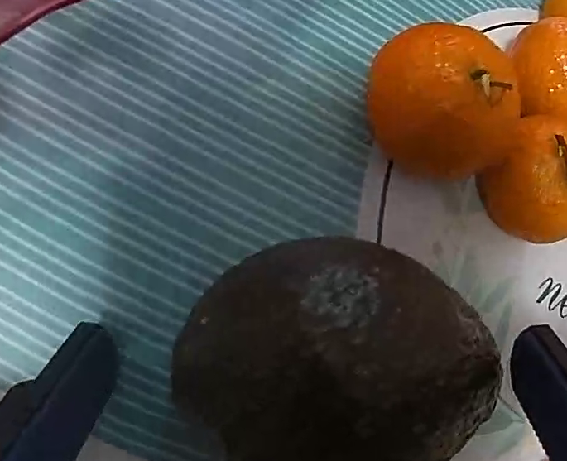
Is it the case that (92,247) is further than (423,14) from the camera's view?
No

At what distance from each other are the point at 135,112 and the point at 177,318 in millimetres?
55

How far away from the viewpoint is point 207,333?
0.295 ft

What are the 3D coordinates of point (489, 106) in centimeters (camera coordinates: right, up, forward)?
(5.2, 3.1, 11.8)

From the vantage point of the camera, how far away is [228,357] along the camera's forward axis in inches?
3.45

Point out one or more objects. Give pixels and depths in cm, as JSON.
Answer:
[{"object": "avocado", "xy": [338, 367], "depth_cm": 8.6}, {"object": "mandarins", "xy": [495, 118], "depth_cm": 11.9}]

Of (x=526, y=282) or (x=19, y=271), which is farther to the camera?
(x=526, y=282)

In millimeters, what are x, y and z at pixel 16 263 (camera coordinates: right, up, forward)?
(-67, -9, 115)

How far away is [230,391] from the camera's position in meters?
0.088

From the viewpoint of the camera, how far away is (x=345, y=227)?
0.142m

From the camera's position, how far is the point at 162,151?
0.425 feet

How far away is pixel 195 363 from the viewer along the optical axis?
0.091m

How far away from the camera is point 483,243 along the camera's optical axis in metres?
0.155

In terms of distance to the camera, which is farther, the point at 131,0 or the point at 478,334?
the point at 131,0

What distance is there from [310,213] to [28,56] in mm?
90

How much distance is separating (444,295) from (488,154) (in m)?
0.049

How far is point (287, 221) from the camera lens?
13.7 cm

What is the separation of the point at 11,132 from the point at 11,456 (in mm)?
84
